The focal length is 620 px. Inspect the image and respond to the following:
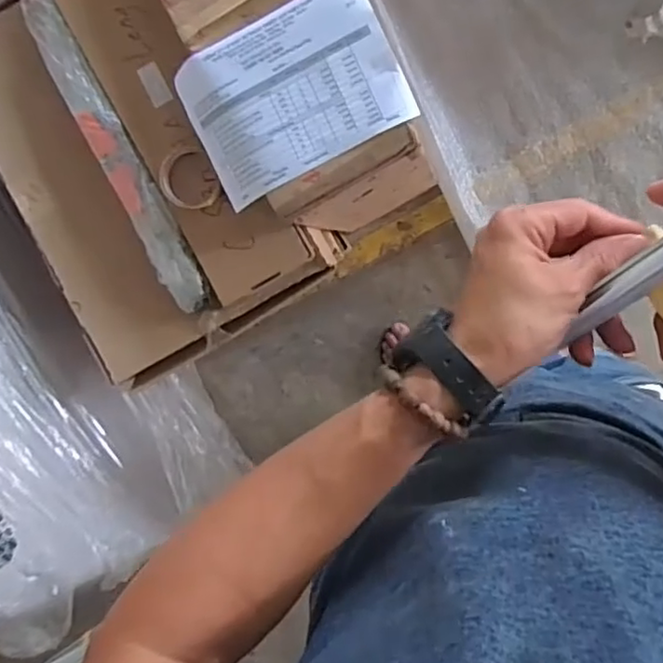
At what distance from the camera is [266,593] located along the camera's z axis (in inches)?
12.84

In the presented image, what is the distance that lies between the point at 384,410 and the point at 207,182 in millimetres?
672

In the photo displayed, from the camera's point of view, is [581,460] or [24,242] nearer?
[581,460]

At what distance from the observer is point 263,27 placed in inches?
31.21

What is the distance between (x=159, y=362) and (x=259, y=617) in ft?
2.252

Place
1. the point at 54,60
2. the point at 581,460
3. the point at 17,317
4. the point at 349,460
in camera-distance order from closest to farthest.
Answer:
1. the point at 349,460
2. the point at 581,460
3. the point at 54,60
4. the point at 17,317

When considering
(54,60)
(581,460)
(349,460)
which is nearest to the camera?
(349,460)

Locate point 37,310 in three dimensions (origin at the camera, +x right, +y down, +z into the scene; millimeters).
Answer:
(-483, -42, 1066)

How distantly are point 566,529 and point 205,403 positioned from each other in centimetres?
116.1

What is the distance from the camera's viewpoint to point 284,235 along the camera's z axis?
0.889 m

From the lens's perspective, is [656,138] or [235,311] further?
[656,138]

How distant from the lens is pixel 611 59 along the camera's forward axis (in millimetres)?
1167

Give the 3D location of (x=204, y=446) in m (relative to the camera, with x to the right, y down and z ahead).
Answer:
(-0.255, 0.225, 1.330)

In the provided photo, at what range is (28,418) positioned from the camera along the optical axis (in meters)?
0.971

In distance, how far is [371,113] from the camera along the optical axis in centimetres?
77.0

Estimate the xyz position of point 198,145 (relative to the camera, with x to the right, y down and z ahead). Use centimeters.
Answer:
(-19.1, -27.4, 89.3)

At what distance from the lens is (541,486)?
1.134ft

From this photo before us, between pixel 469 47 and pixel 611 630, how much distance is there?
1242 millimetres

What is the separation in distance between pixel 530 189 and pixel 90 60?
0.849 m

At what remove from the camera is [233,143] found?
0.822m

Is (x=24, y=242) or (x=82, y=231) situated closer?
(x=82, y=231)

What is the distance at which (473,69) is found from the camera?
4.122ft

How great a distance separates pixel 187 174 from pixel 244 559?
695mm
